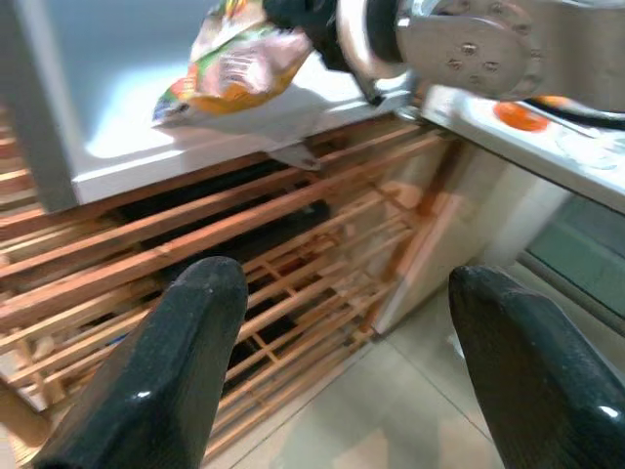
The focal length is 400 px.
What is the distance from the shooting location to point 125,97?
0.322m

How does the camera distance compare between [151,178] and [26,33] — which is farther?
[151,178]

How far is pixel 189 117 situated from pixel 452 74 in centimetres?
20.3

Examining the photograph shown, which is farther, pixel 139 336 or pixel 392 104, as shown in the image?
pixel 392 104

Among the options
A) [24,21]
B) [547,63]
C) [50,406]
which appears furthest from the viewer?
[50,406]

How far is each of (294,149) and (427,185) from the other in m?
0.343

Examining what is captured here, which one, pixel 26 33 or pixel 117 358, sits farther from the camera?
pixel 26 33

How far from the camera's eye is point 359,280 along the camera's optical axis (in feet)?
2.611

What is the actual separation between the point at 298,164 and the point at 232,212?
77 mm

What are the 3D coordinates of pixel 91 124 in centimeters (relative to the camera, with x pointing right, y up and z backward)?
(-16.1, 8.2, -28.3)

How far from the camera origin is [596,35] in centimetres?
14.8

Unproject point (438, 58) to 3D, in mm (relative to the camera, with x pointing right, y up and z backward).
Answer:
(61, 89, -194)

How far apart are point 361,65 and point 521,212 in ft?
2.948

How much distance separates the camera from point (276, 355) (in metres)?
0.768

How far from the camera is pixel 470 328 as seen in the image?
90 mm

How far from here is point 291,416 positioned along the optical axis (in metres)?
0.825

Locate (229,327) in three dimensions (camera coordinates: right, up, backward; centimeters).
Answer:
(-1.9, -2.0, -8.8)

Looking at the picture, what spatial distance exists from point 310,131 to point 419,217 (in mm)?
382

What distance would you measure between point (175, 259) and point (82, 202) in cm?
8.2

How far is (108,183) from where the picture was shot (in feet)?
0.958

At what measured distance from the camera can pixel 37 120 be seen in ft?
0.801

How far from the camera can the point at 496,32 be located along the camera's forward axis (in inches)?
6.64

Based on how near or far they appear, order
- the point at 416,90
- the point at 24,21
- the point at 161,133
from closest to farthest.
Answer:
the point at 24,21 → the point at 161,133 → the point at 416,90
